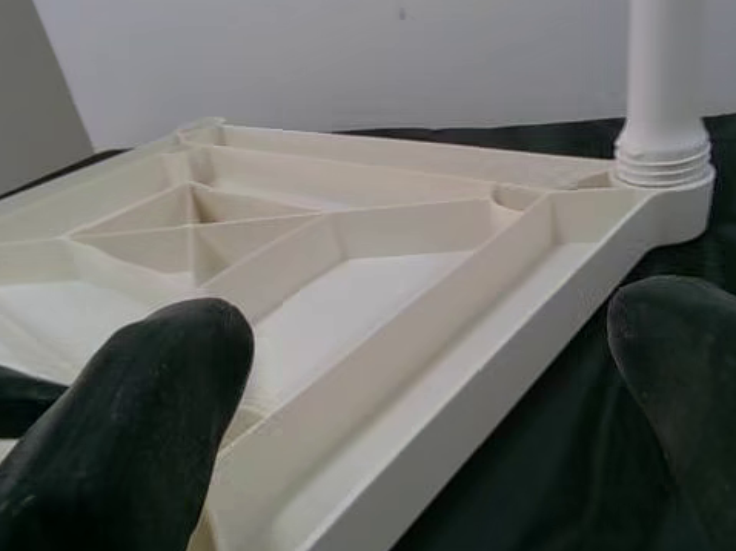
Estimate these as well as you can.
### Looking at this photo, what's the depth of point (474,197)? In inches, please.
14.3in

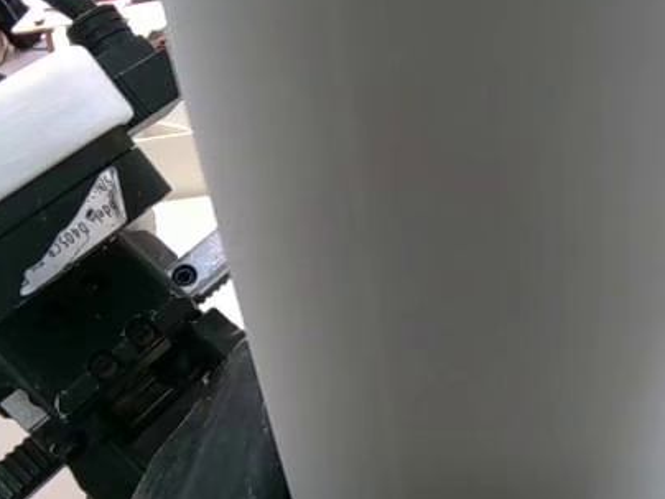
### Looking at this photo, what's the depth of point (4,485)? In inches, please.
5.2in

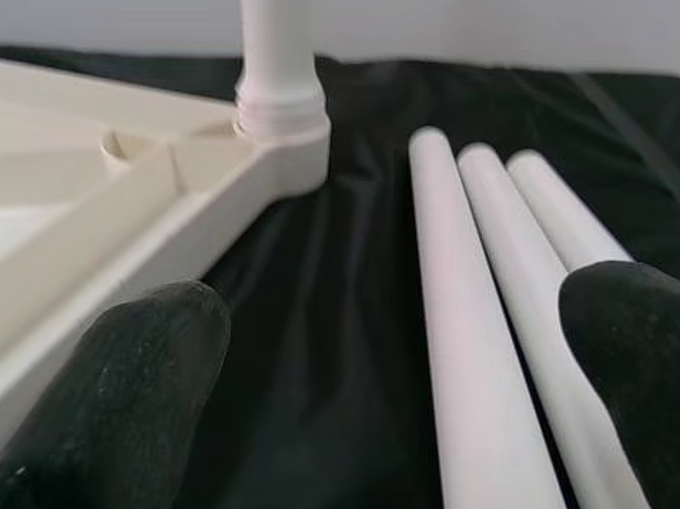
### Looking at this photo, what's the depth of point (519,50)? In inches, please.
19.1in

